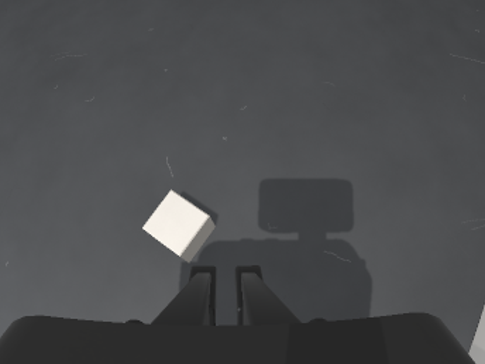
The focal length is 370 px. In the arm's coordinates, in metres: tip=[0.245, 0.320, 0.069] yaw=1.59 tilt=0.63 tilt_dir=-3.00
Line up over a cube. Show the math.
Cube: pixel (179, 226)
Going straight down, the gripper lands at: (242, 293)
Offset right in the picture ≈ -0.036 m
Offset up in the picture ≈ 0.040 m
Picture right, in the arm's axes = (cos(yaw), sin(yaw)) = (cos(1.59), sin(1.59)) = (-0.019, 1.000)
Picture up, in the arm's axes = (-sin(yaw), cos(yaw)) = (-1.000, -0.019)
Move = offset right × picture right + offset up × picture up = -0.036 × (-0.019, 1.000) + 0.040 × (-1.000, -0.019) = (-0.039, -0.037) m
Goal = tip + move = (0.245, 0.320) + (-0.039, -0.037) = (0.206, 0.283) m
Distance to move = √((-0.039)² + (-0.037)²) = 0.054 m
Lined up already (within 0.02 m)? 0.054 ≥ 0.02, so no
